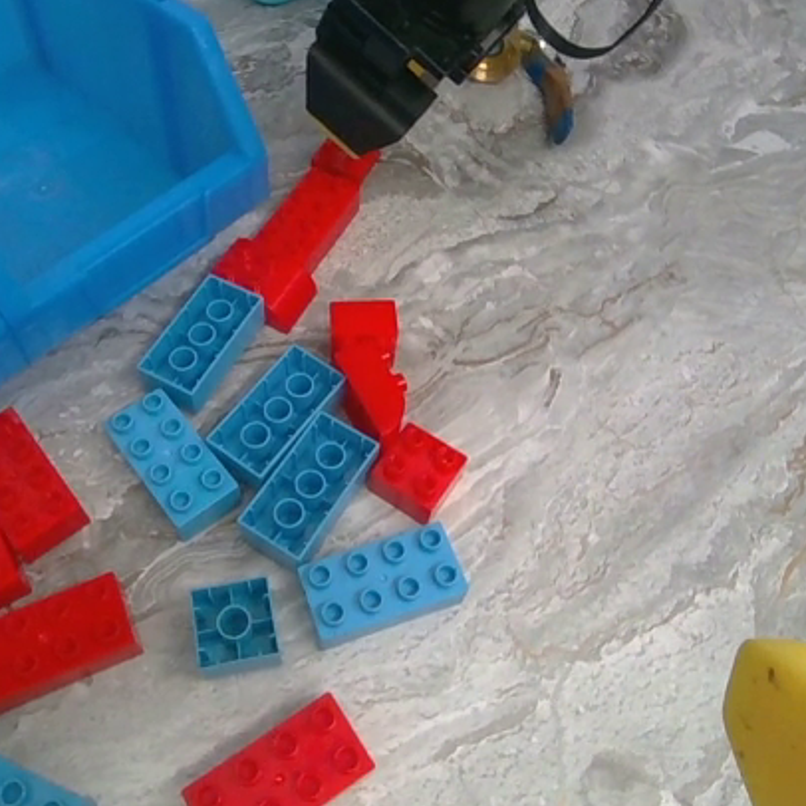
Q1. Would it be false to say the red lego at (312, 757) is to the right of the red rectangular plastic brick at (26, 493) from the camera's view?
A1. no

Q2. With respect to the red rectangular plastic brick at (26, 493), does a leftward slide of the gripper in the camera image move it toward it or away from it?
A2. toward it

